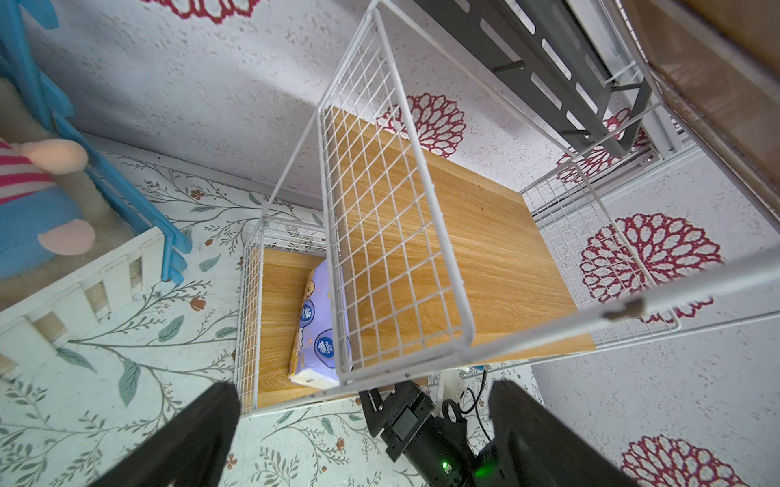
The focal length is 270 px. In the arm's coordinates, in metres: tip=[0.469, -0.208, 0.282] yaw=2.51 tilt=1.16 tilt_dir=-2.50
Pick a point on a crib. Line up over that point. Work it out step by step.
Crib: pixel (58, 315)
Going straight down, the gripper lands at: (221, 425)
Offset right in the image ≈ -0.144 m
Offset up in the image ≈ 0.060 m
Image right, in the arm's axes = (cos(yaw), sin(yaw)) = (cos(2.51), sin(2.51)) = (-0.807, 0.590)
Image up, in the arm's axes = (-sin(yaw), cos(yaw)) = (-0.590, -0.807)
Move = offset right * image right + offset up * image up = -0.144 * (-0.807, 0.590) + 0.060 * (-0.590, -0.807) = (0.081, -0.133) m
Goal = tip + move = (0.469, -0.208) + (0.081, -0.133) = (0.550, -0.341) m
Length of the move = sqrt(0.081^2 + (-0.133)^2) = 0.156 m
Already lined up (within 0.02 m)? 0.156 >= 0.02, so no
